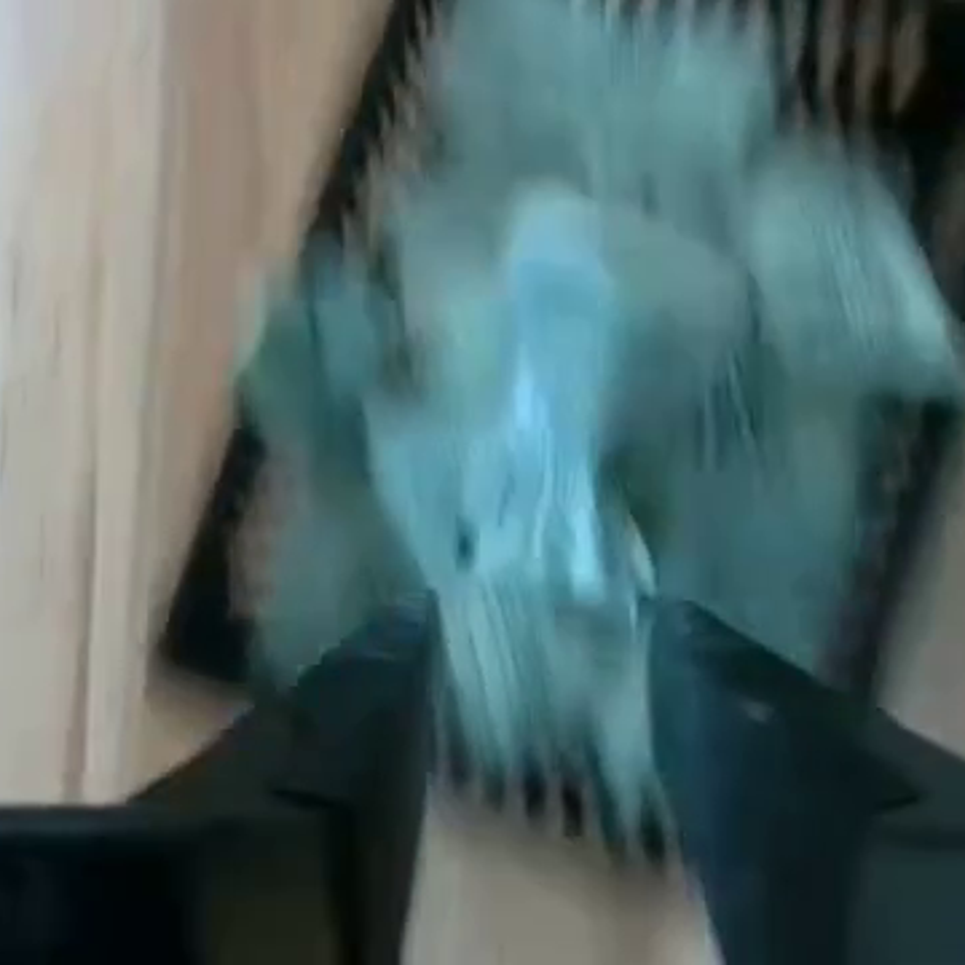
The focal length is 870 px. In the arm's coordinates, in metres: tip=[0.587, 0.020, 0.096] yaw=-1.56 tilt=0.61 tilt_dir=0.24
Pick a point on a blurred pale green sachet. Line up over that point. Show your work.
Blurred pale green sachet: at (537, 524)
Going straight down, the gripper lands at: (569, 654)
Error right in the image: about -0.004 m
Error up in the image: about 0.019 m
Image right, in the arm's axes = (cos(yaw), sin(yaw)) = (cos(-1.56), sin(-1.56)) = (0.011, -1.000)
Image up, in the arm's axes = (-sin(yaw), cos(yaw)) = (1.000, 0.011)
Move = error right * image right + error up * image up = -0.004 * (0.011, -1.000) + 0.019 * (1.000, 0.011) = (0.019, 0.004) m
New position = tip + move = (0.587, 0.020) + (0.019, 0.004) = (0.606, 0.024) m
Distance to move = sqrt(0.019^2 + 0.004^2) = 0.019 m
Already lined up (within 0.02 m)? 0.019 < 0.02, so yes
